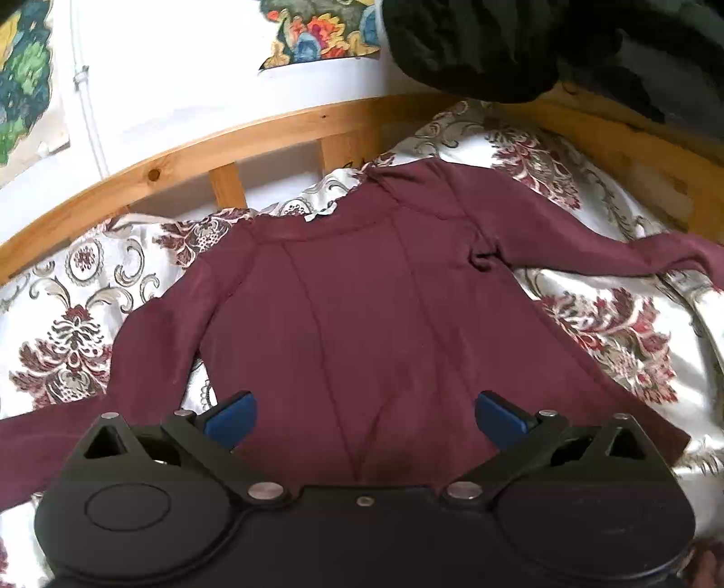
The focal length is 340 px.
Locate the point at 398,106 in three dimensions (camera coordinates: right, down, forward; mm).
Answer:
(59, -375, 532)

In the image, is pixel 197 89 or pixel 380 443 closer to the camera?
pixel 380 443

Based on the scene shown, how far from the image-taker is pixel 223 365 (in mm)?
307

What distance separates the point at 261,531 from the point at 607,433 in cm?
8.9

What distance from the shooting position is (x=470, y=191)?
416mm

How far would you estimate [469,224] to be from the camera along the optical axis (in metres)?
0.403

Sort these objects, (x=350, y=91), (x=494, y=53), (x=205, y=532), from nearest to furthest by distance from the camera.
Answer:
(x=205, y=532) < (x=494, y=53) < (x=350, y=91)

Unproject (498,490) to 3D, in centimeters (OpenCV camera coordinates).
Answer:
(2.7, 3.6, 5.8)

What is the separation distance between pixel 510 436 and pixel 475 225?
0.345 metres

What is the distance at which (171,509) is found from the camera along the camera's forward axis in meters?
0.047

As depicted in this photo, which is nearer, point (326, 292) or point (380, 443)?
point (380, 443)

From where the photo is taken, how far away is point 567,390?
0.259 m

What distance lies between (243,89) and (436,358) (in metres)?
0.519

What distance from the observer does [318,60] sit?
0.478 metres

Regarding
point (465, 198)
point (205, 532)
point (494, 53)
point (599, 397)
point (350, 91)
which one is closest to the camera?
point (205, 532)

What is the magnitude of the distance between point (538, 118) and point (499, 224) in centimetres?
31.1

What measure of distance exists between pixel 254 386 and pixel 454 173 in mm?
373

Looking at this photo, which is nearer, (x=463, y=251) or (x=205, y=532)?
(x=205, y=532)

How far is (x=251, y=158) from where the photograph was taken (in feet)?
1.589

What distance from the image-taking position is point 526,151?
1.432ft

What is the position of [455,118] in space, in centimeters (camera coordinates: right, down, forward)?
(14.7, -31.9, 47.5)

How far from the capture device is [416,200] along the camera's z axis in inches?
17.15

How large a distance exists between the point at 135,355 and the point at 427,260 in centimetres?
33.4
